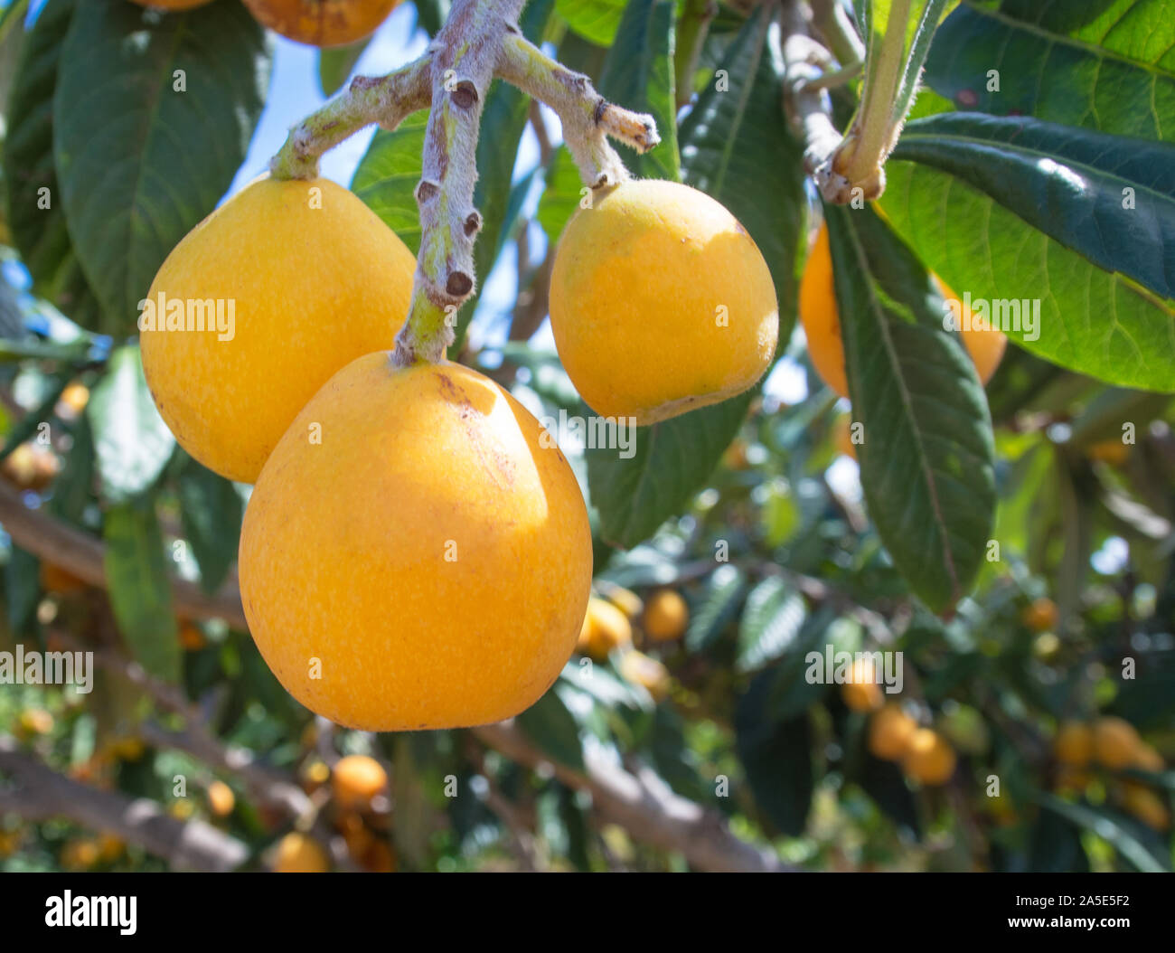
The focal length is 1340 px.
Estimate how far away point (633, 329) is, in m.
0.182
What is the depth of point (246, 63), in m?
0.289
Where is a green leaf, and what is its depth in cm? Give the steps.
Position in the image: (915, 412)
Endpoints: (865, 212), (956, 599)
Size in pixels = √((956 - 865)² + (599 - 212)²) = 398 px
Real size ≈ 8.0 cm
Depth = focal length · real size / size in pixels = 1340 · 8.0 / 398 = 26.9 cm
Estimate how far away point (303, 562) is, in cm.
16.3
